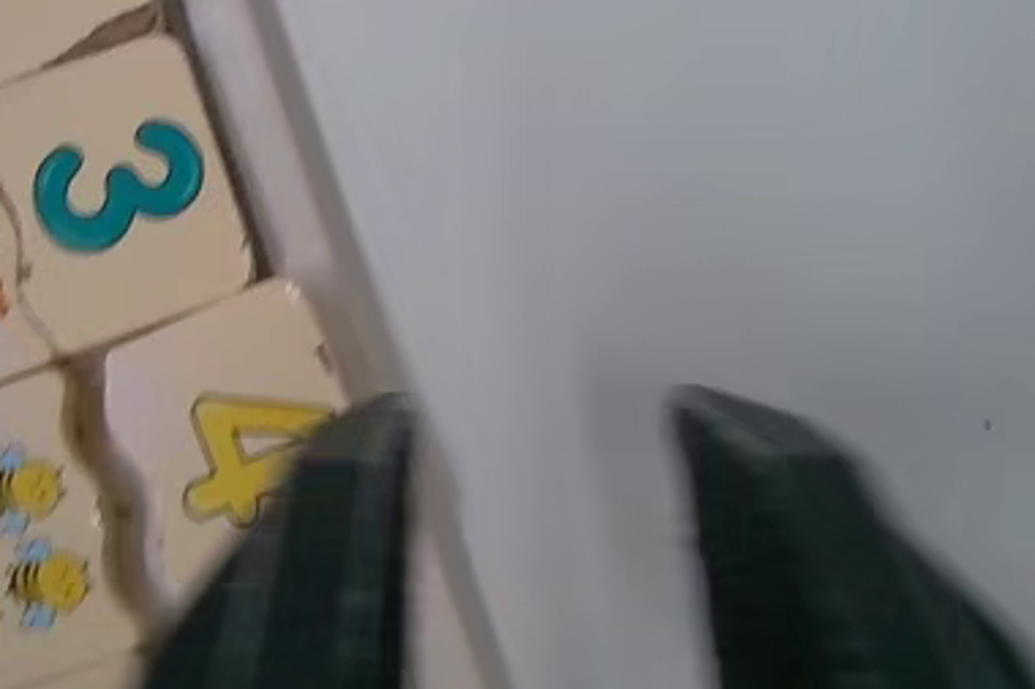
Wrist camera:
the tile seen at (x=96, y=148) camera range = 13.9 centimetres.
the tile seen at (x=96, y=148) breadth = 2.8 centimetres.
